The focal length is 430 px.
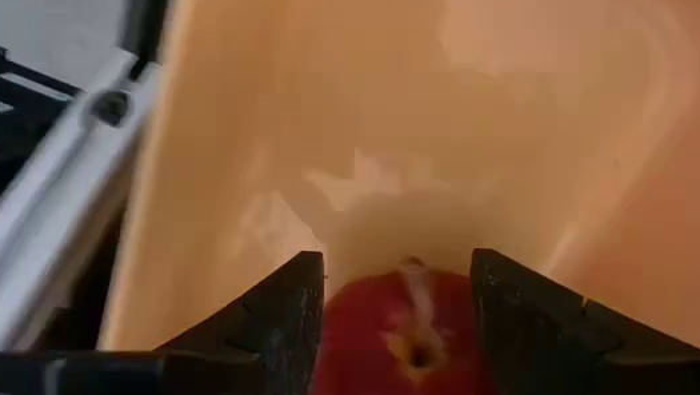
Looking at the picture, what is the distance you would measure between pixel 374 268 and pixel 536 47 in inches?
3.15

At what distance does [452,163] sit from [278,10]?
64 mm

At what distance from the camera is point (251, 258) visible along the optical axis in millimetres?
136

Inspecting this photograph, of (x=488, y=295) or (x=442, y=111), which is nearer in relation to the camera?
(x=488, y=295)

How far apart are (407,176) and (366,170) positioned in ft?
0.040

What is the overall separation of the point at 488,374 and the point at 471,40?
8.3cm

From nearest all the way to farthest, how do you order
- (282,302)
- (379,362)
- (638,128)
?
1. (282,302)
2. (379,362)
3. (638,128)

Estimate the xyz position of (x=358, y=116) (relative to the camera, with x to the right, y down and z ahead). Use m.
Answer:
(0.002, -0.023, 0.122)

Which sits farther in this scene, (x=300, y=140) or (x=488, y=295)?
(x=300, y=140)

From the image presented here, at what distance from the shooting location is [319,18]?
113 millimetres

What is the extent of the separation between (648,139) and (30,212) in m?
0.161

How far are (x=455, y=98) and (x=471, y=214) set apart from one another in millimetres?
36

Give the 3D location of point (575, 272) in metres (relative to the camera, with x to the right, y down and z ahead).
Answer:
(0.074, 0.025, 0.140)

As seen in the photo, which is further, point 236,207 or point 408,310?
point 236,207

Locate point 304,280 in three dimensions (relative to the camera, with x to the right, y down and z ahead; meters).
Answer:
(-0.009, 0.016, 0.085)

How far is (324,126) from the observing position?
0.122 m

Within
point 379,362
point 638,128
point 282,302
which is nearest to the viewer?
point 282,302

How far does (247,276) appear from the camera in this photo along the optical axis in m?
0.139

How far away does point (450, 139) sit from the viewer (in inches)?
4.88

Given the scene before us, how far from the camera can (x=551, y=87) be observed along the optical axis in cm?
11.7

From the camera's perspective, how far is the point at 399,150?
0.125 m

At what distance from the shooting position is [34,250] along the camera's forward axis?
0.324ft

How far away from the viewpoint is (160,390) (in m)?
0.037
